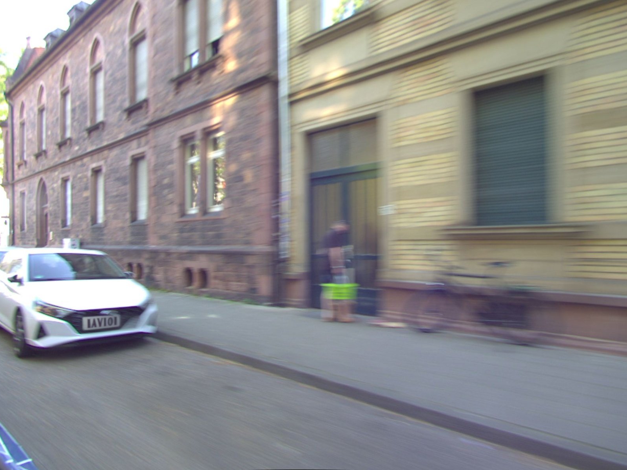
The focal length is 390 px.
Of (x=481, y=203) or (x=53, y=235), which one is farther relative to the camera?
(x=53, y=235)

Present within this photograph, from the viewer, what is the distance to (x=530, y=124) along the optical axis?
5.24 meters

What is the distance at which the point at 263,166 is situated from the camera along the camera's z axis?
807 centimetres

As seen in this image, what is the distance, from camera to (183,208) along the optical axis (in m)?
10.2

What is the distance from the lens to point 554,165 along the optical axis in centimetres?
507

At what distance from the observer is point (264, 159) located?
7997 mm

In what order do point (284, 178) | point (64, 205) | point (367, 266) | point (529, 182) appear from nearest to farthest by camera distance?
point (529, 182)
point (367, 266)
point (284, 178)
point (64, 205)

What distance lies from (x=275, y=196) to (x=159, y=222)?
447cm

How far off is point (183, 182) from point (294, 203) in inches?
156

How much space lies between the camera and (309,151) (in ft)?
25.7

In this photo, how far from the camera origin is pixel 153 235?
11.0 metres

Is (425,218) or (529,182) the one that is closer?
(529,182)

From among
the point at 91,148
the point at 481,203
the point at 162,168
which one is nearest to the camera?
the point at 481,203

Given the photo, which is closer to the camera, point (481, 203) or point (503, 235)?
point (503, 235)

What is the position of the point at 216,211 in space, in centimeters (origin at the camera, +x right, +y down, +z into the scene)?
(-237, -55, 943)

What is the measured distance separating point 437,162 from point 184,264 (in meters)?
6.60

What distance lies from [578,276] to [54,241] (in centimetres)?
1908

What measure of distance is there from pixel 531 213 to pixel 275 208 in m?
4.53

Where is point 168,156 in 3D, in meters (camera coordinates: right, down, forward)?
(-3.94, -2.07, 10.45)

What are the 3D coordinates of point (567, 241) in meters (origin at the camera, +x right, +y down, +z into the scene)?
(3.09, 0.07, 4.86)

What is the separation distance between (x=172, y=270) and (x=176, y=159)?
9.24 ft

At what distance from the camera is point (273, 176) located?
8.00m

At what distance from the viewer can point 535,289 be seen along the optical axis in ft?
15.3
